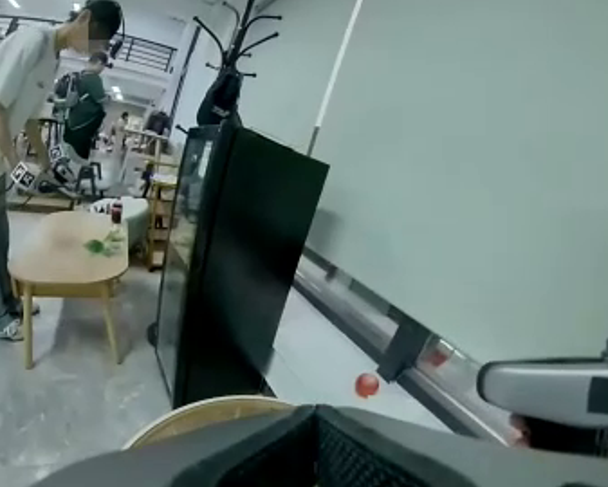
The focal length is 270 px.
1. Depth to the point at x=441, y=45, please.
Roughly 83.1 cm.
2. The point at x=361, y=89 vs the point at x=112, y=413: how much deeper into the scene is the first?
Estimated 32.5 cm.
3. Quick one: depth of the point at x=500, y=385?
It's 12.2 cm away.
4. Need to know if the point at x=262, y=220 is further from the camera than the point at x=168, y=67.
No.
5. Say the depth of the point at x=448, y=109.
It's 80.3 cm away.
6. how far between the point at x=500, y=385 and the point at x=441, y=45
Close to 113.9 cm.
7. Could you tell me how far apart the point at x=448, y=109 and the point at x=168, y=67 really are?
Around 513.2 cm.
